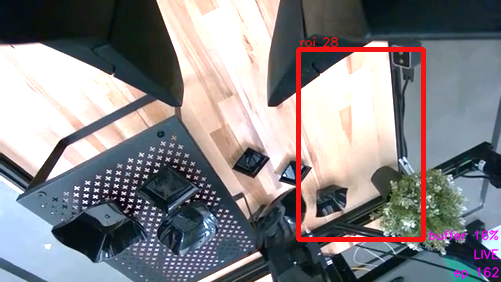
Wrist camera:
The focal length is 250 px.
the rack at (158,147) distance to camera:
32.7 cm.
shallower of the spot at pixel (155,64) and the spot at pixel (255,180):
The spot at pixel (155,64).
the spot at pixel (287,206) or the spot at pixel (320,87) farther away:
The spot at pixel (320,87).
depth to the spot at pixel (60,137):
44.0 cm.
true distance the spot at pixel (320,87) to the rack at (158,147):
34.8 cm.
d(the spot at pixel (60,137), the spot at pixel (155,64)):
46.6 cm.
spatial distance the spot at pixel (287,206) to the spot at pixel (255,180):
26.5 cm.
